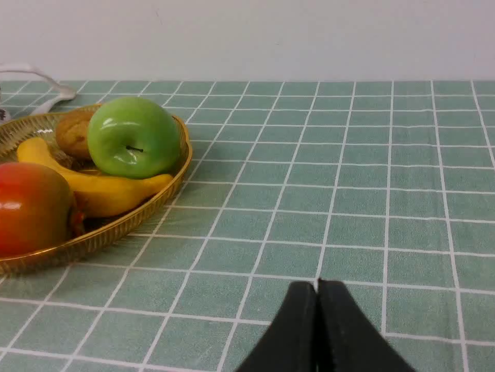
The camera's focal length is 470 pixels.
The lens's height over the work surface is ten inches.
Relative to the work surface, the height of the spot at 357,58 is one inch.
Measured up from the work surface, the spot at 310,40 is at two inches.
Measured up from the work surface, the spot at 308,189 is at zero inches.
